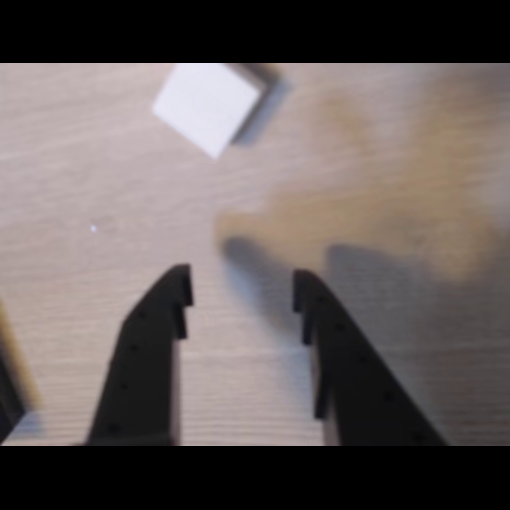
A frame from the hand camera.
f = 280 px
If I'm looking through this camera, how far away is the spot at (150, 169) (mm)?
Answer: Around 146 millimeters.
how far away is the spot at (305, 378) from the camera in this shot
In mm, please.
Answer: Around 145 millimeters.
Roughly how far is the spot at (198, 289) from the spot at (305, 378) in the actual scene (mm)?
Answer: Around 73 millimeters.
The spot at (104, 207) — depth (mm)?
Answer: Around 152 millimeters.
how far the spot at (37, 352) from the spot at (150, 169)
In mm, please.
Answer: Around 131 millimeters.
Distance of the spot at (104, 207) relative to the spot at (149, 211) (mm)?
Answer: Around 27 millimeters.
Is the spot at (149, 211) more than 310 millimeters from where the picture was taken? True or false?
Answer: False.
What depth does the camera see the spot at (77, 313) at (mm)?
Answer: Around 161 millimeters.
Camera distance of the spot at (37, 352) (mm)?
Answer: Around 167 millimeters.
